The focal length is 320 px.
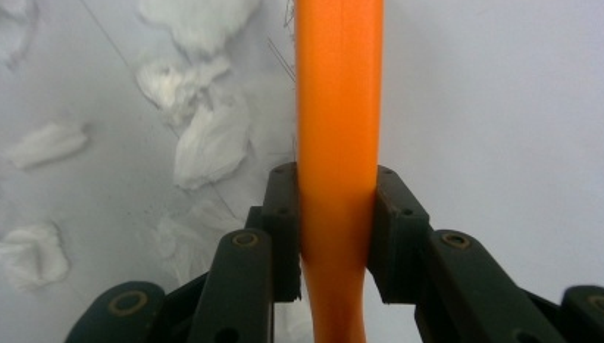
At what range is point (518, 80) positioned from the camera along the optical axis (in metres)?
0.20

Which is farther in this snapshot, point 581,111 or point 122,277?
point 581,111

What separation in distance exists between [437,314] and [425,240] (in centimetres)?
1.6

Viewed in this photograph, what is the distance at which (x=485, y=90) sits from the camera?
20.0 cm

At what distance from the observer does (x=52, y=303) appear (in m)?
0.17

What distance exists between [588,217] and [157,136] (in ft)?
0.89

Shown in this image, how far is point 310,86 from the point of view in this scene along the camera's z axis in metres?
0.08

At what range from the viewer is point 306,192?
0.09m

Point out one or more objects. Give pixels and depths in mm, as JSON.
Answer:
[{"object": "orange brush", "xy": [338, 143], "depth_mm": 84}]

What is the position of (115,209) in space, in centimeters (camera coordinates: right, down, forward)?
(-10.2, 2.1, 17.4)

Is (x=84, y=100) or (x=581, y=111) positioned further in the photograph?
(x=581, y=111)

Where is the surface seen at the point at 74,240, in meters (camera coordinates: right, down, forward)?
(-0.123, 0.037, 0.171)

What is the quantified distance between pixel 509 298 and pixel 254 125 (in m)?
0.15

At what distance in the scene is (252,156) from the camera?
0.586ft

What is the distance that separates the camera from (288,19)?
0.19 metres

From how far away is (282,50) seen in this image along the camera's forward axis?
7.31 inches

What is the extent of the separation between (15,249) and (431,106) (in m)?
0.24

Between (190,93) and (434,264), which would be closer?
(434,264)
